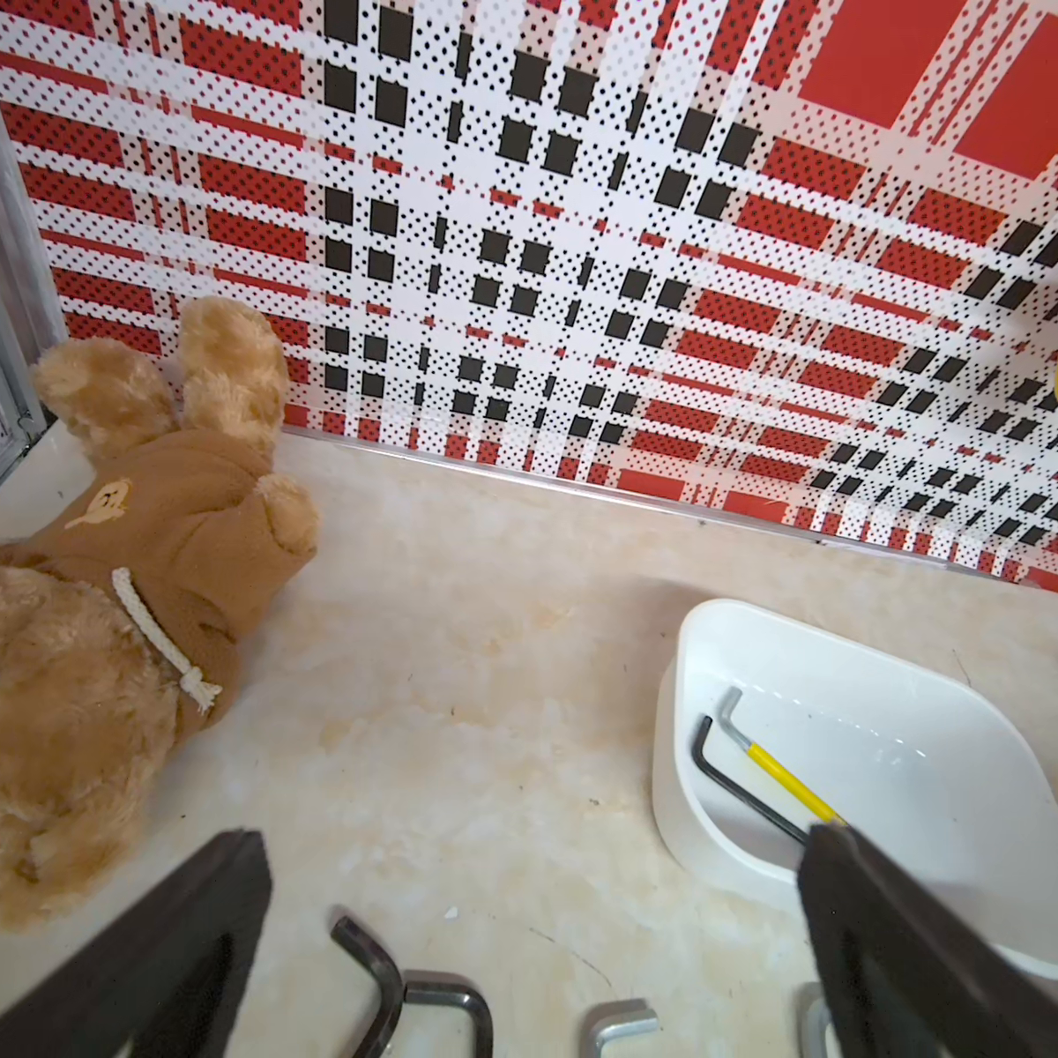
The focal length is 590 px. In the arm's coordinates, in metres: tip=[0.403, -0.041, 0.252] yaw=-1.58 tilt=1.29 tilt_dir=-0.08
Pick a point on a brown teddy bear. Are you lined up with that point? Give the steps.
Brown teddy bear: at (55, 659)
Spot straight below the gripper: below the image
Error right in the image ≈ -0.162 m
Error up in the image ≈ 0.106 m
Image right, in the arm's axes = (cos(yaw), sin(yaw)) = (cos(-1.58), sin(-1.58)) = (-0.009, -1.000)
Image up, in the arm's axes = (-sin(yaw), cos(yaw)) = (1.000, -0.009)
Move = error right × image right + error up × image up = -0.162 × (-0.009, -1.000) + 0.106 × (1.000, -0.009) = (0.107, 0.161) m
New position = tip + move = (0.403, -0.041) + (0.107, 0.161) = (0.510, 0.120) m
Length of the move = √(0.107² + 0.161²) = 0.193 m
Lined up (within 0.02 m)? 0.193 ≥ 0.02, so no
